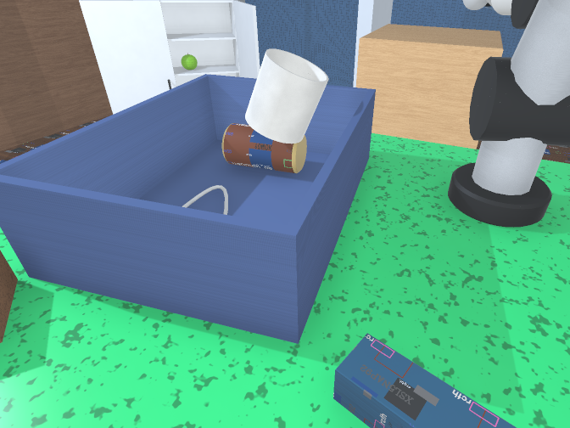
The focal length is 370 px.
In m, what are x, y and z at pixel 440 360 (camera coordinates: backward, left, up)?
(-0.302, -0.134, -0.126)

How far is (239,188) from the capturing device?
0.556 metres

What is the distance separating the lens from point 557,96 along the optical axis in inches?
14.45

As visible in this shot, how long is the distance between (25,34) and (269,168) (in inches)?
97.62

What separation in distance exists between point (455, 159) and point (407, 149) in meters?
0.088

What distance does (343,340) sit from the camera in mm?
326

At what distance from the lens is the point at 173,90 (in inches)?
22.60

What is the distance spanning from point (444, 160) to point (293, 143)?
11.00 inches

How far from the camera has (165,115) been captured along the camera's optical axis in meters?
0.563

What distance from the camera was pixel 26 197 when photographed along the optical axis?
0.340 metres

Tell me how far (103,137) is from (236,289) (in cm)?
27.8

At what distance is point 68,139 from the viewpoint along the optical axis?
42.0 centimetres

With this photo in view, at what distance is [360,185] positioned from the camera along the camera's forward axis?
557mm

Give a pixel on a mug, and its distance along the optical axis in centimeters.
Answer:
(285, 96), 47.2 centimeters

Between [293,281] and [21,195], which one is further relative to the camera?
[21,195]

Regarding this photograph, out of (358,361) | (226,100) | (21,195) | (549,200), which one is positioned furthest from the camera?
(226,100)

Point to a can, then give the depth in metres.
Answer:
[261,150], 0.562 metres

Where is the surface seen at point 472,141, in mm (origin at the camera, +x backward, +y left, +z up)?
(-1354, -728, 280)

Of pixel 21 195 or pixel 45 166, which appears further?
pixel 45 166
